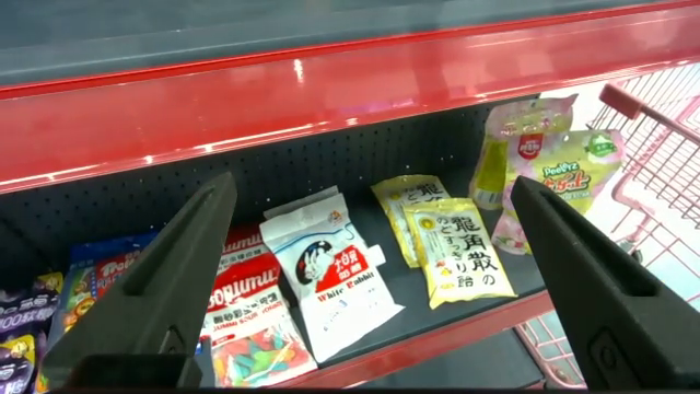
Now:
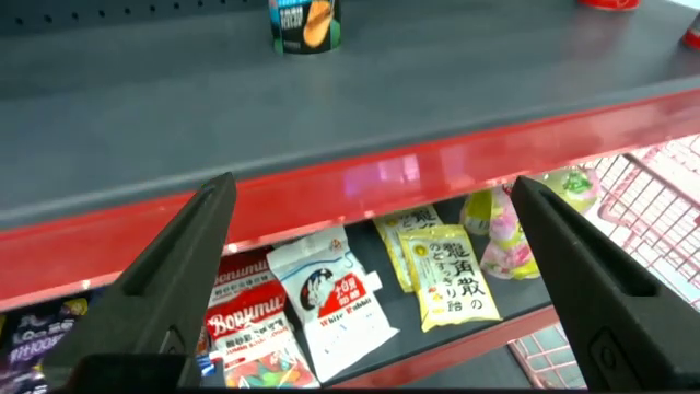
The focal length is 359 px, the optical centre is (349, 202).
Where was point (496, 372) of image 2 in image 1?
[504, 361]
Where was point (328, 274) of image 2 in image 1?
[327, 246]
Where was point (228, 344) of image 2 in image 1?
[215, 319]
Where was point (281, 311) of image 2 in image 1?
[275, 284]
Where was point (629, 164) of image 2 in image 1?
[658, 124]
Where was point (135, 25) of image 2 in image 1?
out of view
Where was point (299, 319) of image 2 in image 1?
[294, 293]
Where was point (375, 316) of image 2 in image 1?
[378, 292]
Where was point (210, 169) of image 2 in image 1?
[168, 45]
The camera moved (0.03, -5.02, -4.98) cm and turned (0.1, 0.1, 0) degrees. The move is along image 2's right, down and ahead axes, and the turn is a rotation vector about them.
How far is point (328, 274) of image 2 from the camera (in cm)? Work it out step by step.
In image 1: (327, 246)
Lens distortion: small
Without the rotation = (327, 246) rotated by (-0.1, -0.1, 0) degrees = (326, 247)
Shift in y = 247 - 274 = -27 px
Pixels from centre = 247 - 202 = 45 px
Depth = (focal length * move down - pixels from centre * move ahead) / shift = (359 * (-5.02) - 45 * (-4.98)) / (-27) = (-1802.18 - (-224.1)) / (-27) = -1578.08 / (-27) = 58.4 cm
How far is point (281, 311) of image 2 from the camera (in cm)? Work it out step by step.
In image 1: (275, 284)
Lens distortion: small
Without the rotation = (275, 284) rotated by (-0.1, -0.1, 0) degrees = (274, 285)
Shift in y = 285 - 311 = -26 px
Pixels from centre = 285 - 202 = 83 px
Depth = (focal length * move down - pixels from centre * move ahead) / shift = (359 * (-5.02) - 83 * (-4.98)) / (-26) = (-1802.18 - (-413.34)) / (-26) = -1388.84 / (-26) = 53.4 cm
